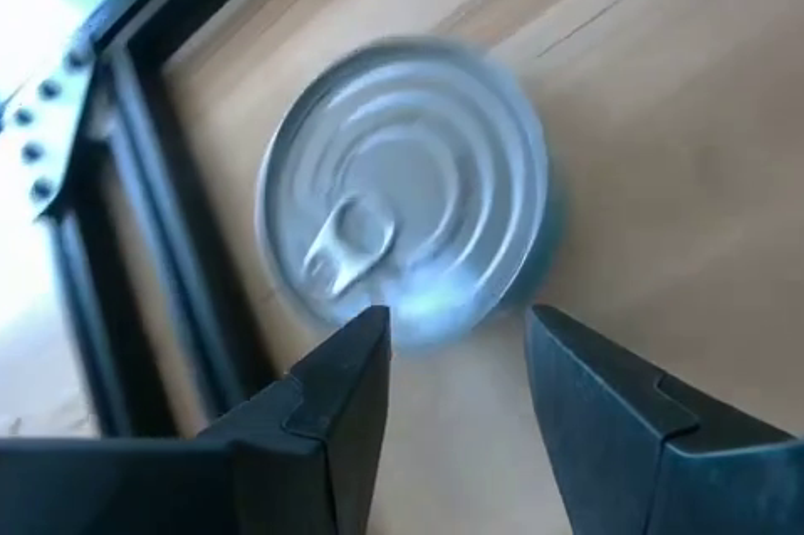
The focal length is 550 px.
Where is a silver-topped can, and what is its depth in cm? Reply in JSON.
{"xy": [403, 183], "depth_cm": 14.0}
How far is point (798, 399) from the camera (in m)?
0.127
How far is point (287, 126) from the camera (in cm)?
16.0
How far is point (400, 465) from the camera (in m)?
0.171
